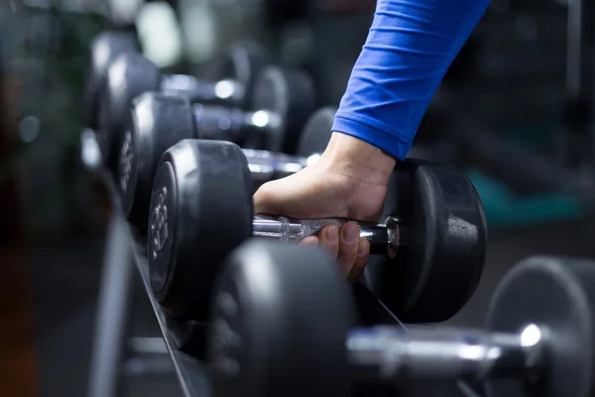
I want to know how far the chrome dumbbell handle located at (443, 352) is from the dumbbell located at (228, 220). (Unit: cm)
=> 19.2
